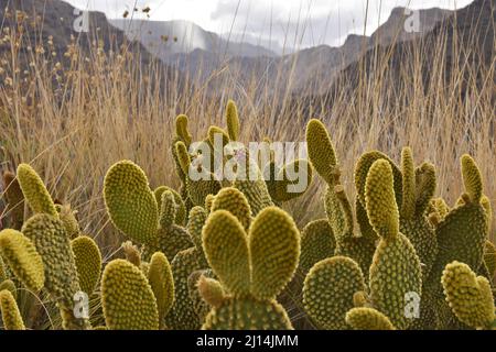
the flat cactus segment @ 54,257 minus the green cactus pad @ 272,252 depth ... 162mm
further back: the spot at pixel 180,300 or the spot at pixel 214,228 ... the spot at pixel 180,300
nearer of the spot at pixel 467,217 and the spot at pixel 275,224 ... the spot at pixel 275,224
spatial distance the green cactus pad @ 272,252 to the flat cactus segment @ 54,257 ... 278mm
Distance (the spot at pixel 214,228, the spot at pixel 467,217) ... 436mm
